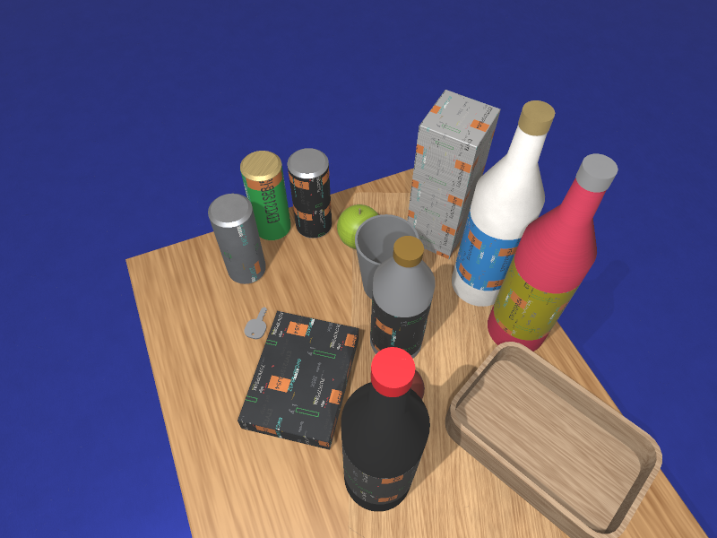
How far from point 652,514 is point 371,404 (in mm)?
401

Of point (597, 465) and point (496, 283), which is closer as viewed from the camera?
point (597, 465)

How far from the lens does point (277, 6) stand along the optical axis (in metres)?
2.301

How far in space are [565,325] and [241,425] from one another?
42.99 inches

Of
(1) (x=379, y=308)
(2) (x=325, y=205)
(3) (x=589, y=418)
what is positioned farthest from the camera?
(2) (x=325, y=205)

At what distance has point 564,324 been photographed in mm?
1500

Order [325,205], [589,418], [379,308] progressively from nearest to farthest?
[379,308] < [589,418] < [325,205]

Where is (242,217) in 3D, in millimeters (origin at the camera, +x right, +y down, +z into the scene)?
(-138, -61, 666)

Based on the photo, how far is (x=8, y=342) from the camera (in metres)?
1.461

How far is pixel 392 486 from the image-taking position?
0.516 meters

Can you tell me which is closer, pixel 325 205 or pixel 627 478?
pixel 627 478

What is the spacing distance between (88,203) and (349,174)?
31.77 inches

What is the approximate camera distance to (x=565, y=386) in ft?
2.158

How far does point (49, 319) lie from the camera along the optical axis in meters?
1.498

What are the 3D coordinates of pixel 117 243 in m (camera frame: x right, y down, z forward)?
(-0.701, -0.074, 1.637)

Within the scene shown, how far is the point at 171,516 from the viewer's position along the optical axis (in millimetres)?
1232

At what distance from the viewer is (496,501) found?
619 millimetres

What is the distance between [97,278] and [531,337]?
1.297 metres

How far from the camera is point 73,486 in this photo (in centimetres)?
126.5

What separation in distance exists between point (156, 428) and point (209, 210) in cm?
85.7

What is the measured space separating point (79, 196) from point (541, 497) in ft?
5.335

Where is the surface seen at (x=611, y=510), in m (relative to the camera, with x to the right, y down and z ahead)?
(0.276, 0.263, 0.612)
